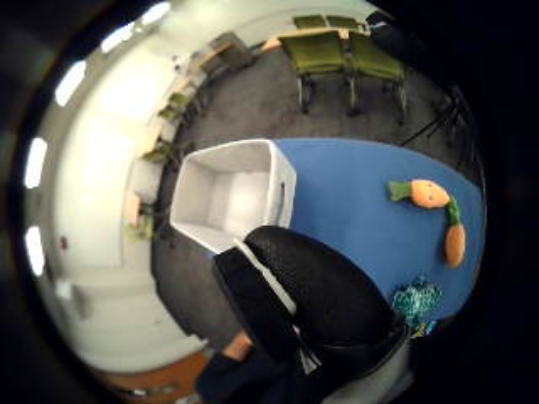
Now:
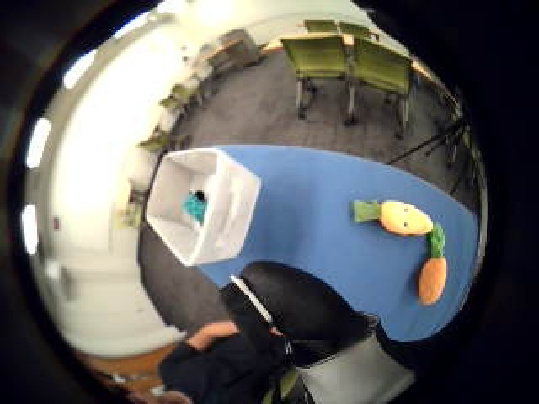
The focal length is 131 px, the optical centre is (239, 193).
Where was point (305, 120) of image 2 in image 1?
[309, 115]
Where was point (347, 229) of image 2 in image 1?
[384, 209]
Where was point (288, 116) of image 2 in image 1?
[292, 113]
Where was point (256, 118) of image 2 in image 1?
[260, 118]
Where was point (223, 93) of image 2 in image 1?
[220, 98]
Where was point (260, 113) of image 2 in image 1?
[262, 113]
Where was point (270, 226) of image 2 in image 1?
[313, 216]
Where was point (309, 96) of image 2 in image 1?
[309, 92]
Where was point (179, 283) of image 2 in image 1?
[197, 292]
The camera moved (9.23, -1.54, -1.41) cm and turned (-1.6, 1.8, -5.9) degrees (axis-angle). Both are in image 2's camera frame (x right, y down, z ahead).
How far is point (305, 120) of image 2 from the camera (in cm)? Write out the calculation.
In image 1: (309, 115)
Lens distortion: too large to triangulate
Estimated depth ≈ 108.0 cm
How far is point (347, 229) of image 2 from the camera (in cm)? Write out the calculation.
In image 1: (384, 209)
Lens distortion: too large to triangulate
Estimated depth ≈ 22.4 cm
